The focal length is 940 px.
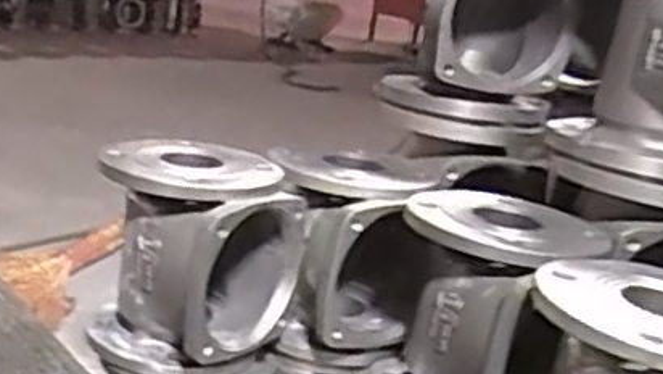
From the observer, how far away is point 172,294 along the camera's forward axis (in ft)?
2.801

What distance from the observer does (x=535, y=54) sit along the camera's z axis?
1.138 metres

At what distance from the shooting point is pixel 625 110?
3.003 ft

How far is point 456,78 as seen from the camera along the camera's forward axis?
3.463 ft

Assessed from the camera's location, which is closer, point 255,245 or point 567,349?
point 567,349

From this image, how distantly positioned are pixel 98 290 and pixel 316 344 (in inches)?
30.32

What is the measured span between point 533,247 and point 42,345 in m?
0.479

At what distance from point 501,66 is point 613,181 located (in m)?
0.289

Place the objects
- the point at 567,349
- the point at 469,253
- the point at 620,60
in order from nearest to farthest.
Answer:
the point at 567,349 → the point at 469,253 → the point at 620,60

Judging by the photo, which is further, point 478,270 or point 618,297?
point 478,270

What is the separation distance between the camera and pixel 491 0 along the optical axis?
1.069 metres

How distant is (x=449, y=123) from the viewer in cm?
106.1

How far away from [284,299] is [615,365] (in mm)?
359

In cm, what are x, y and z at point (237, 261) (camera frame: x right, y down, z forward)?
(-9.8, 7.8, 97.2)

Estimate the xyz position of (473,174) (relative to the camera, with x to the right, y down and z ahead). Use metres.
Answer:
(0.152, -0.012, 1.056)

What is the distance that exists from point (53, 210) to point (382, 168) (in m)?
1.158

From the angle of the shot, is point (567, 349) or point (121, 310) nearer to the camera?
point (567, 349)

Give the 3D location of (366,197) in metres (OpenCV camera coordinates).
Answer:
(0.032, 0.011, 0.925)

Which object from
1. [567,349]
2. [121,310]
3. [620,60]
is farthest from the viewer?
[620,60]

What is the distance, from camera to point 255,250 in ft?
3.153

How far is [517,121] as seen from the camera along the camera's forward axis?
1.072 m

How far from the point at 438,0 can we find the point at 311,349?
41.4 cm

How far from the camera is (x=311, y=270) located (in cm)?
99.2
